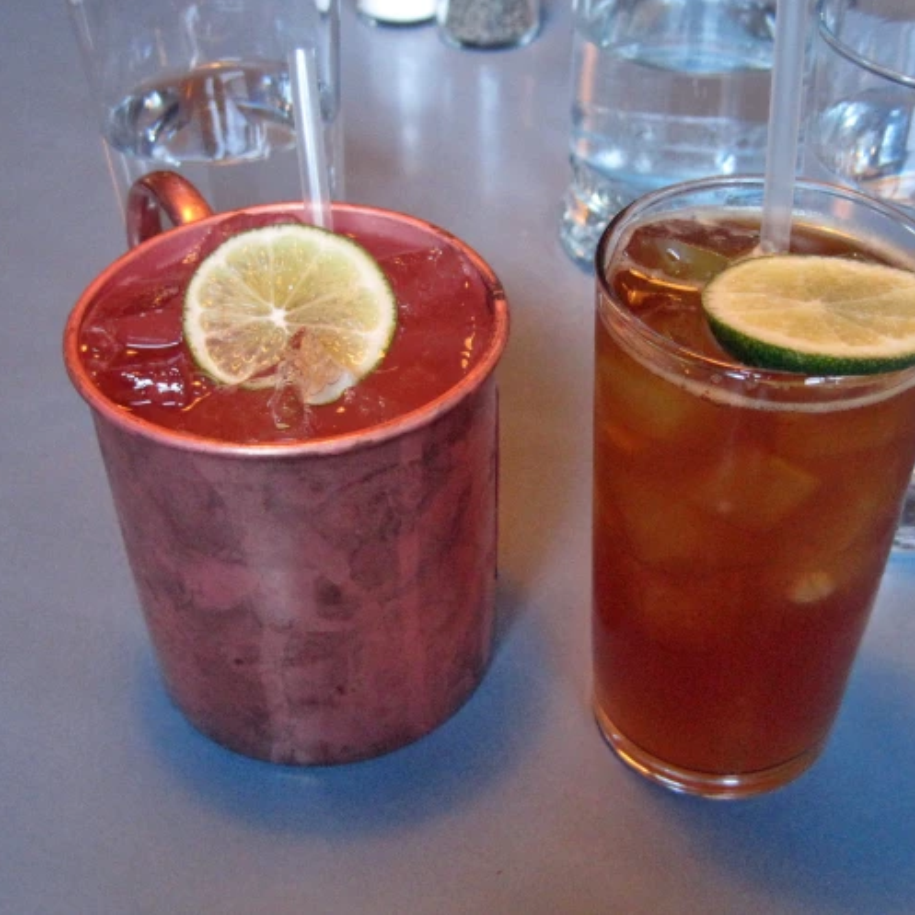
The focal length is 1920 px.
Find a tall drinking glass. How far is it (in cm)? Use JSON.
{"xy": [737, 494], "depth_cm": 40.2}
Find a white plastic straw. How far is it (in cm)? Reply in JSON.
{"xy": [310, 138], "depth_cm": 44.7}
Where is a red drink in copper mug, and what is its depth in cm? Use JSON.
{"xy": [308, 507], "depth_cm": 39.9}
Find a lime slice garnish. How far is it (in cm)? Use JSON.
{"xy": [831, 313], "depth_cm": 39.2}
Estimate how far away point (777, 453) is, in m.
0.394
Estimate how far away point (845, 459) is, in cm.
39.6
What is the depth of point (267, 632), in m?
0.420
